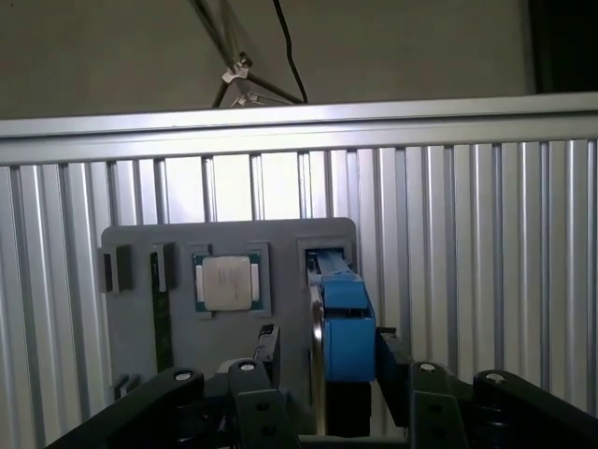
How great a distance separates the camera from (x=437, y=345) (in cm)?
30.9

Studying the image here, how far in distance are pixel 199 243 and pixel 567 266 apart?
30.7 cm

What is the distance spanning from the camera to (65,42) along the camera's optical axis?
3.664 ft

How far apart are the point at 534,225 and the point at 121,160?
1.146ft

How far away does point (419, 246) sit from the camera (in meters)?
0.31

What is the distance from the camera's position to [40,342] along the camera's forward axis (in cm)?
30.5

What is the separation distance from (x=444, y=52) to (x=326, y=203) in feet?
3.35

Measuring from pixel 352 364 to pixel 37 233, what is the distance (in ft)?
0.95

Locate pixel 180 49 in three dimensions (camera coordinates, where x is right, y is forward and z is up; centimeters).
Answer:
(-35.4, 110.3, 54.2)

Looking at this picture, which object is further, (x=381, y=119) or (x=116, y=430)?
(x=381, y=119)

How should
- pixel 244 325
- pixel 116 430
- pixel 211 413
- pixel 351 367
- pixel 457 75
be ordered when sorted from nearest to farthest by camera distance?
1. pixel 116 430
2. pixel 211 413
3. pixel 351 367
4. pixel 244 325
5. pixel 457 75

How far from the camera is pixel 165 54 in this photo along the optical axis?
1104 mm

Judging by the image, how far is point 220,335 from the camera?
0.30 m

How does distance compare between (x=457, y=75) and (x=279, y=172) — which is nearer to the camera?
(x=279, y=172)

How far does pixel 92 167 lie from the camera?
30.2 cm

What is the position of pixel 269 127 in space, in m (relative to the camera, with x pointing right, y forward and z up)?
(-0.024, 0.304, 0.084)

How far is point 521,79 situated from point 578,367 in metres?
1.06

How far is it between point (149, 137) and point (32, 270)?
148 millimetres

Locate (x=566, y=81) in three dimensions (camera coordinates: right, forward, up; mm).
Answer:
(774, 1056, 427)

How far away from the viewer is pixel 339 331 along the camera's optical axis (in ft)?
0.48

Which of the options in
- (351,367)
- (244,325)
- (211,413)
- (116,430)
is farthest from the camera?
(244,325)

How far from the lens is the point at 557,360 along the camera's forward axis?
1.016ft
